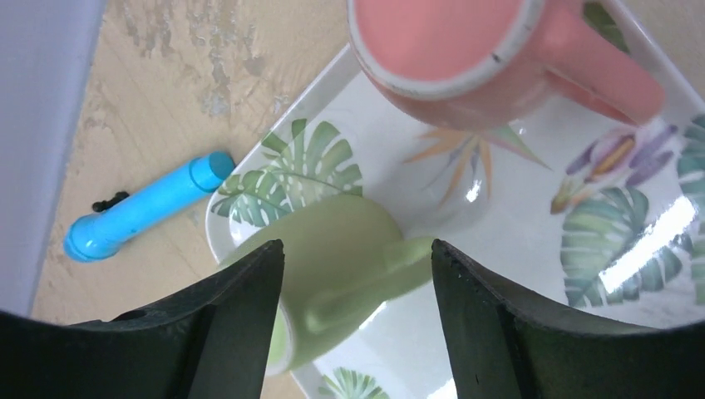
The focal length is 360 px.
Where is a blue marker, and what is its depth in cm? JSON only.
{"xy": [101, 230], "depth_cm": 33.9}
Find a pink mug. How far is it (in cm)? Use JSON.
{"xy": [465, 60], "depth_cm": 9.9}
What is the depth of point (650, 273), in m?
0.177
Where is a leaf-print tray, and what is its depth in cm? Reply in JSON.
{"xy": [566, 199], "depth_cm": 18.6}
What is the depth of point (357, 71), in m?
0.219
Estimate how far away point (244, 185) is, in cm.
28.2
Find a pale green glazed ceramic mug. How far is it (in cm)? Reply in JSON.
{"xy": [353, 266], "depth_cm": 18.0}
